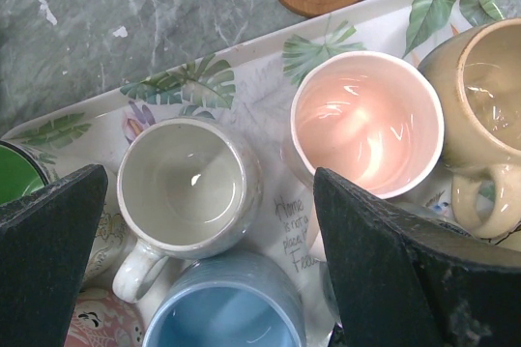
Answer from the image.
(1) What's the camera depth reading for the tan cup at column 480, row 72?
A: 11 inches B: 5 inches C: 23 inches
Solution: A
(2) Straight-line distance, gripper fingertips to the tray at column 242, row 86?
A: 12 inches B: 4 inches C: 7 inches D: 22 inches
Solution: C
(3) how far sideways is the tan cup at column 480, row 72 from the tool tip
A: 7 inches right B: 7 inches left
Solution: A
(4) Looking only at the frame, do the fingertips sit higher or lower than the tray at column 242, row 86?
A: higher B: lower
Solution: B
